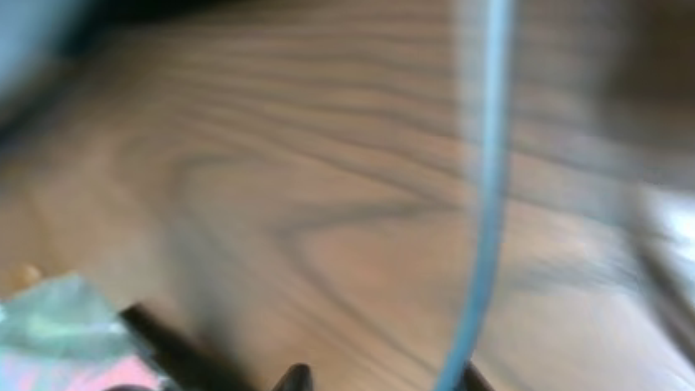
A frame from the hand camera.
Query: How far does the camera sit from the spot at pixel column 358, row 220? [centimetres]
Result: Around 19.8 cm.
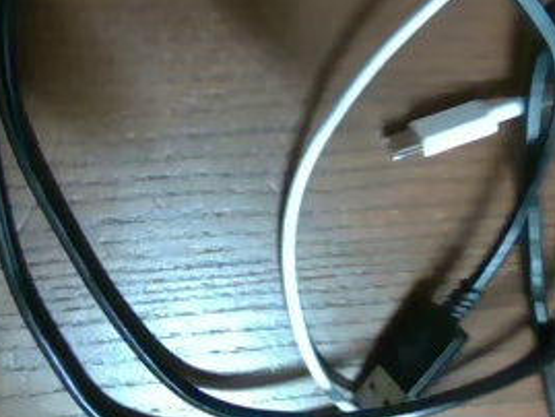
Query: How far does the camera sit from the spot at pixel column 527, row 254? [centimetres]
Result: Around 17.1 cm.
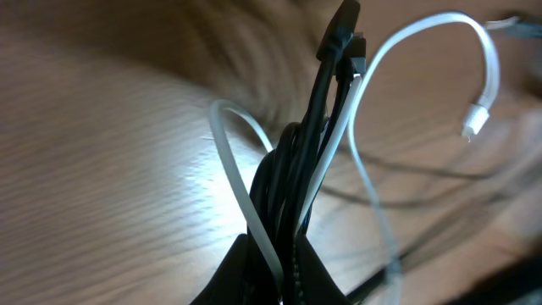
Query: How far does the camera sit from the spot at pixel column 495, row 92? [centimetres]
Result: Around 21.0 cm.
